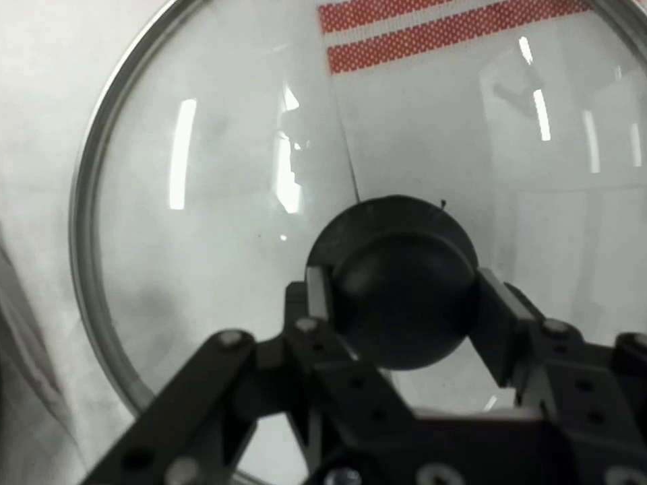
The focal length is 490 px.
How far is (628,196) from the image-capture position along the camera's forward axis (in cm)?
20.1

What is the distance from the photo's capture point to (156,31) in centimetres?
18.4

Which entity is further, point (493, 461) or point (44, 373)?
point (44, 373)

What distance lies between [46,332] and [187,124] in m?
0.11

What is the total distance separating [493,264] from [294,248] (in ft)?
0.27

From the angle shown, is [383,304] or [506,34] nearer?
[383,304]

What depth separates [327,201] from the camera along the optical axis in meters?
0.20

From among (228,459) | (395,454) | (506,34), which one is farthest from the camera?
(506,34)

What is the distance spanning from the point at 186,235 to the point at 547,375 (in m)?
0.15

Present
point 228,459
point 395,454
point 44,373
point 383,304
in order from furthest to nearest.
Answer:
1. point 44,373
2. point 383,304
3. point 228,459
4. point 395,454

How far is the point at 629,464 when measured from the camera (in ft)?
0.25

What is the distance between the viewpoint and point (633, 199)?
0.20 m

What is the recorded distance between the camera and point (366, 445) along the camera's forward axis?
3.22 inches

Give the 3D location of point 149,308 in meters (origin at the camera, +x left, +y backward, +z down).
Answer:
(0.076, -0.212, 0.029)

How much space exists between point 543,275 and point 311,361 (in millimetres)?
136

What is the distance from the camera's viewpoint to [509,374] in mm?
140

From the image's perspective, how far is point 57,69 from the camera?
191 millimetres

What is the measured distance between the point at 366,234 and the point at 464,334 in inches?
1.75

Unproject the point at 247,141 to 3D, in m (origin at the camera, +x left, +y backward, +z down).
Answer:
(0.030, -0.196, -0.040)

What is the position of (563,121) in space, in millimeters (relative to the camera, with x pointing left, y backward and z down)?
(-92, -194, -47)

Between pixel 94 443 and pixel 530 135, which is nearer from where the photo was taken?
pixel 530 135

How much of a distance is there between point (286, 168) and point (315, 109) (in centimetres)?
2.6

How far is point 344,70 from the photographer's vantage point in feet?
0.62
